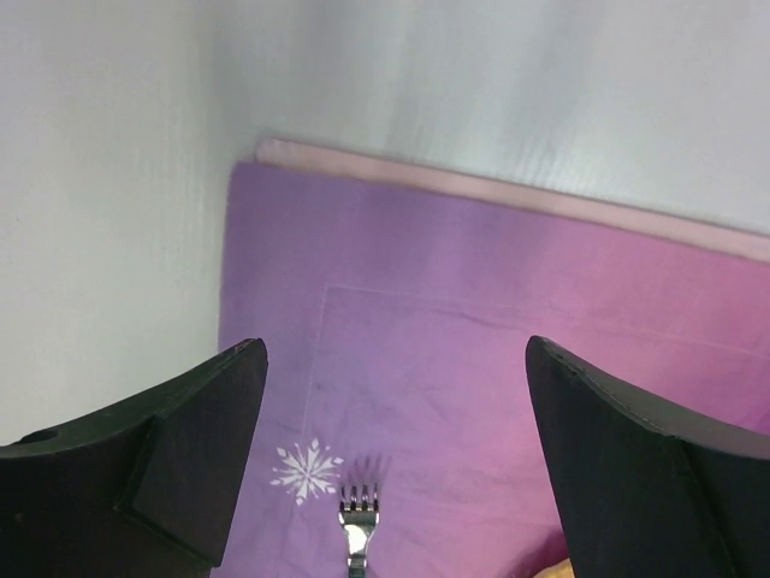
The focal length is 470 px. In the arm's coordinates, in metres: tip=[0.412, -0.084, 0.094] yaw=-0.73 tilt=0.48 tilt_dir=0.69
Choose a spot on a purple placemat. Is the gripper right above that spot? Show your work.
Purple placemat: pixel (394, 300)
Spot straight below the gripper: (383, 271)
Error right in the picture ≈ 0.005 m
Error up in the picture ≈ -0.014 m
Picture right, in the arm's axes = (cos(yaw), sin(yaw)) = (cos(-0.73), sin(-0.73)) = (0.745, -0.667)
Picture up, in the arm's axes = (-sin(yaw), cos(yaw)) = (0.667, 0.745)
Move = error right * picture right + error up * picture up = 0.005 * (0.745, -0.667) + (-0.014) * (0.667, 0.745) = (-0.006, -0.014) m
New position = tip + move = (0.412, -0.084) + (-0.006, -0.014) = (0.406, -0.098) m
Length of the move = sqrt((-0.006)^2 + (-0.014)^2) = 0.015 m
Lined up (within 0.02 m)? 0.015 < 0.02, so yes
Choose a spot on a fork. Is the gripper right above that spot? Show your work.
Fork: pixel (359, 517)
Spot straight below the gripper: (383, 271)
Error right in the picture ≈ -0.017 m
Error up in the picture ≈ -0.155 m
Picture right, in the arm's axes = (cos(yaw), sin(yaw)) = (cos(-0.73), sin(-0.73)) = (0.745, -0.667)
Picture up, in the arm's axes = (-sin(yaw), cos(yaw)) = (0.667, 0.745)
Move = error right * picture right + error up * picture up = -0.017 * (0.745, -0.667) + (-0.155) * (0.667, 0.745) = (-0.116, -0.104) m
New position = tip + move = (0.412, -0.084) + (-0.116, -0.104) = (0.296, -0.188) m
Length of the move = sqrt((-0.116)^2 + (-0.104)^2) = 0.156 m
Lined up (within 0.02 m)? 0.156 >= 0.02, so no
